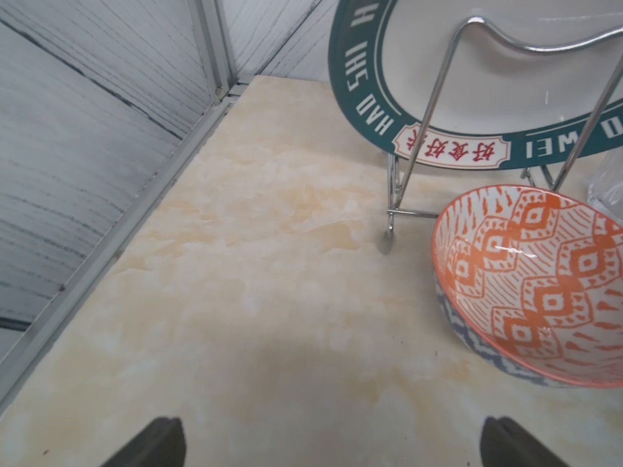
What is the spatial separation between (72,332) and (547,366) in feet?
0.91

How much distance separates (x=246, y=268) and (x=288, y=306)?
43 mm

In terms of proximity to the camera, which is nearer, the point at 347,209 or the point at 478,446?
the point at 478,446

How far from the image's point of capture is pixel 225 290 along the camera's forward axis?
0.731 ft

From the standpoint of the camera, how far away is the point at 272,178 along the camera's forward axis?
29.1 cm

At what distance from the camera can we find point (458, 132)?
0.22m

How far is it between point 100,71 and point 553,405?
398 mm

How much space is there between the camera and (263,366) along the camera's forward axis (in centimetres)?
19.1

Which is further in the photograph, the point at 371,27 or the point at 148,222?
the point at 148,222

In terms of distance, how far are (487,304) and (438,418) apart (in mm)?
73

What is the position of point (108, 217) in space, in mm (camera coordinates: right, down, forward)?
(-193, -14, 316)

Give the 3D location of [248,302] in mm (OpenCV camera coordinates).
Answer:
(-42, 43, 217)

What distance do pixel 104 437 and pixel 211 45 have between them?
393 millimetres

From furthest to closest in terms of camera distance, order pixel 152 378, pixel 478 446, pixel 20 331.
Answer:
pixel 20 331
pixel 152 378
pixel 478 446

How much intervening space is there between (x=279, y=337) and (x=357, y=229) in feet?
0.32

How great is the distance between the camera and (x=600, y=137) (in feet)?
0.65

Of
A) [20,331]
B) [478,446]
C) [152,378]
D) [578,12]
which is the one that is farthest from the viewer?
[20,331]

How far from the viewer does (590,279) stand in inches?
7.37

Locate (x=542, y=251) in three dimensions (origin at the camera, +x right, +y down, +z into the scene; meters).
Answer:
(0.150, 0.011, 0.205)

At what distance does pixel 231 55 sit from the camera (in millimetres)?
432

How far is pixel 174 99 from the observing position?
1.238 ft

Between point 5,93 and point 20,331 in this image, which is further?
point 20,331

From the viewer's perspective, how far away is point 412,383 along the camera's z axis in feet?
0.60
